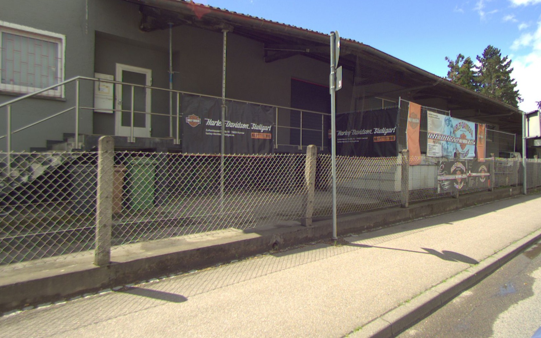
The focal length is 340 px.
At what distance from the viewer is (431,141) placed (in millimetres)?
10587

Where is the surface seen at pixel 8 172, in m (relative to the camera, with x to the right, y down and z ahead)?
(-4.40, 0.05, 5.86)

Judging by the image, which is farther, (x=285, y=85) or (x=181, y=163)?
(x=285, y=85)

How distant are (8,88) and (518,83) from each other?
7413cm

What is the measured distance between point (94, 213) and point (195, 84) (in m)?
4.63

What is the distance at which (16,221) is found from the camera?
5887mm

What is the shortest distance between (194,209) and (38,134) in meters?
3.77

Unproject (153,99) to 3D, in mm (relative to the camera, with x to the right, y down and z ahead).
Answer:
(-3272, -1894, 9572)

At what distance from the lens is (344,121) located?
10.6 m

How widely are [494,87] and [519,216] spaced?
211ft

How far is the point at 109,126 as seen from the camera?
29.1 ft

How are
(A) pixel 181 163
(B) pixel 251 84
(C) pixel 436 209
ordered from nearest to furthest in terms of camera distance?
(C) pixel 436 209 < (A) pixel 181 163 < (B) pixel 251 84

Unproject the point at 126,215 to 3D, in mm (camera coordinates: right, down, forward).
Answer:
(-2708, 843, 6513)

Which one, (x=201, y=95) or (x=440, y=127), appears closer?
(x=201, y=95)

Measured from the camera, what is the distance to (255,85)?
36.7ft

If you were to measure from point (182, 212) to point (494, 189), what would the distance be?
34.2 ft

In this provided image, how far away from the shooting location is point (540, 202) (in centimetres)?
1080

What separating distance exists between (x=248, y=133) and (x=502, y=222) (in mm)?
6264

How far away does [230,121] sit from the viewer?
865 cm

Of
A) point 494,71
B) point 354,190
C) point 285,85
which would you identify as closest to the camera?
point 354,190

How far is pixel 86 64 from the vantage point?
26.3ft

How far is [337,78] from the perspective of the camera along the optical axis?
17.4 ft

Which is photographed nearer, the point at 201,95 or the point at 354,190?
the point at 201,95
